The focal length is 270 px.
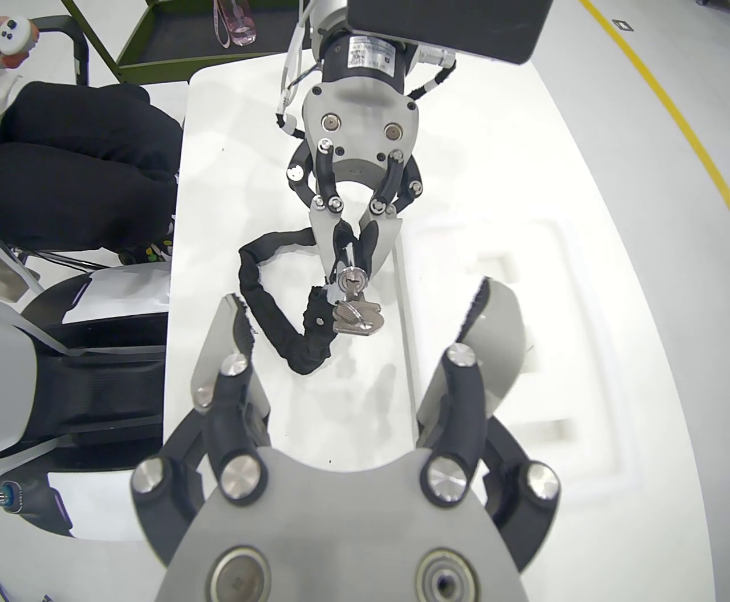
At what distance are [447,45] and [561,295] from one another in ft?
0.98

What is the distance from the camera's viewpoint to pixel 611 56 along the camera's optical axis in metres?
1.28

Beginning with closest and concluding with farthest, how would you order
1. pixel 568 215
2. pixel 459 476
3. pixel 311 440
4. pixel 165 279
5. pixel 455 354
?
pixel 459 476 < pixel 455 354 < pixel 311 440 < pixel 568 215 < pixel 165 279

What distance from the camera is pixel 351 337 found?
32.2 cm

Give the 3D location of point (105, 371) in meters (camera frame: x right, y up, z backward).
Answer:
(-0.540, -0.173, -0.566)

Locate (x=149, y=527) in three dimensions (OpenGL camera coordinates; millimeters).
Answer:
(-46, -53, -57)

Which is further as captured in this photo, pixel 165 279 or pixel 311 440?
pixel 165 279

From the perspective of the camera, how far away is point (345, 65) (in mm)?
157

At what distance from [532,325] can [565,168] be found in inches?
10.07

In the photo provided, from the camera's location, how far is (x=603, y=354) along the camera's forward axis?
0.27 meters

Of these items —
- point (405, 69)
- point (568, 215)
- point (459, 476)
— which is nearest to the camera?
point (459, 476)

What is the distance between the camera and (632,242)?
0.99 m

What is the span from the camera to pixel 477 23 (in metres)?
0.08

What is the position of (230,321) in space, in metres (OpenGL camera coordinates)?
(-0.046, -0.011, -0.101)

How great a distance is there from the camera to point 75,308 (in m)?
0.55

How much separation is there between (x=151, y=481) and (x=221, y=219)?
1.212ft

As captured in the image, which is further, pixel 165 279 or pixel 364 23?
pixel 165 279

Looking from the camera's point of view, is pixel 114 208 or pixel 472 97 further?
pixel 114 208

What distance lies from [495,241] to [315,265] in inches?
8.71

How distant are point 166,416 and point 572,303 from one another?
48.0 cm

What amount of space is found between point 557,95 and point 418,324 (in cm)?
161.7

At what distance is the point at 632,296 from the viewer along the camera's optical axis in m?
0.32

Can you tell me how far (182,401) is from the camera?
0.31 meters
